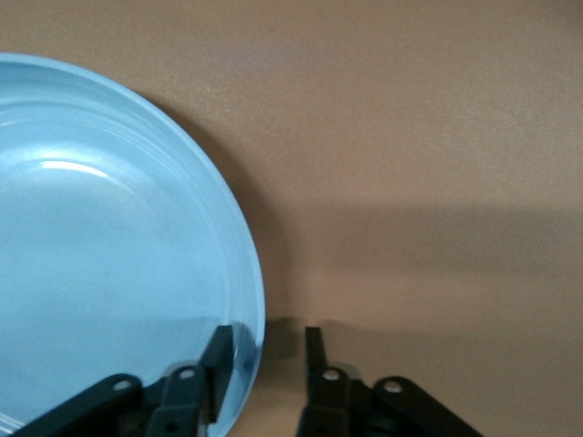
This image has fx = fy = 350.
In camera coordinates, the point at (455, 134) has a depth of 15.1 cm.
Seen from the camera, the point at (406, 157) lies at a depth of 15.3 cm.
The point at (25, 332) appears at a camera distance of 16.2 cm.
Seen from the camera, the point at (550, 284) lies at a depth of 15.8 cm.
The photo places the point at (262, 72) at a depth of 15.0 cm.
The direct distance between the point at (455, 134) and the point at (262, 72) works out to 8.6 cm.
